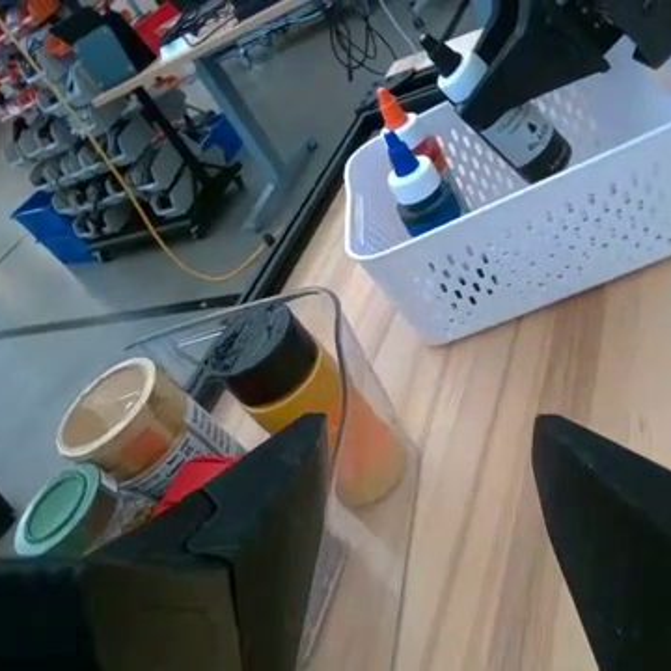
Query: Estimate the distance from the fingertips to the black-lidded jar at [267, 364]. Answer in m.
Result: Approx. 0.154 m
